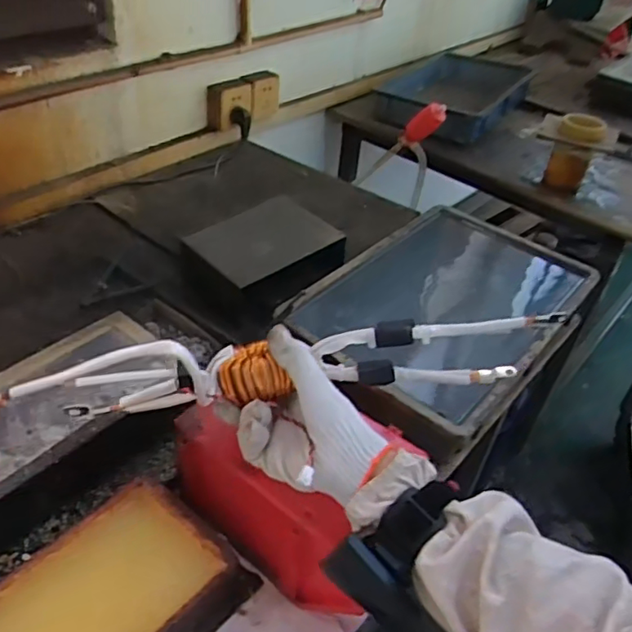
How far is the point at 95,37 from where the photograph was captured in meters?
1.034

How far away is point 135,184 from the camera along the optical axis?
1.161 meters

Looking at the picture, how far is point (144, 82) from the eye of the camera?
43.96 inches

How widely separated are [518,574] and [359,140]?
1.436m

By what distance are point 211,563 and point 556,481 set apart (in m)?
1.429

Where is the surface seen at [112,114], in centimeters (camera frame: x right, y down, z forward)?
(-37.6, -37.2, 110.5)

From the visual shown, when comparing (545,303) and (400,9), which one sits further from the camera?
(400,9)

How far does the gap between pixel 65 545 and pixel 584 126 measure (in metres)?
1.221

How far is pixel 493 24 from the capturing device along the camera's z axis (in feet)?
6.669

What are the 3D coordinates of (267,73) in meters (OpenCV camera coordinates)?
(-0.108, -0.540, 1.331)

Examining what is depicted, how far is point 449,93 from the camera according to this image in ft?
4.715

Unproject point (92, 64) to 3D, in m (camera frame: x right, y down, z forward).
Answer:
(-0.384, -0.432, 1.030)

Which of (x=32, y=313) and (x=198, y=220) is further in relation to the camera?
(x=198, y=220)

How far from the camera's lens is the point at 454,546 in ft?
1.258

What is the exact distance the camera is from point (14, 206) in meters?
1.027

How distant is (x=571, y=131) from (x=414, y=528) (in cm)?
112.4

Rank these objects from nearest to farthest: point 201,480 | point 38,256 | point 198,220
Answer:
point 201,480
point 38,256
point 198,220

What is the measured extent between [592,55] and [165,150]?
4.940ft

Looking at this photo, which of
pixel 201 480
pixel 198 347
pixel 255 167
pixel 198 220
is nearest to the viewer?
pixel 201 480

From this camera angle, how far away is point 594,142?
1250 mm

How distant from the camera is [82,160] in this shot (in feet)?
3.603

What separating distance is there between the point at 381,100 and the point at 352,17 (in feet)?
0.694
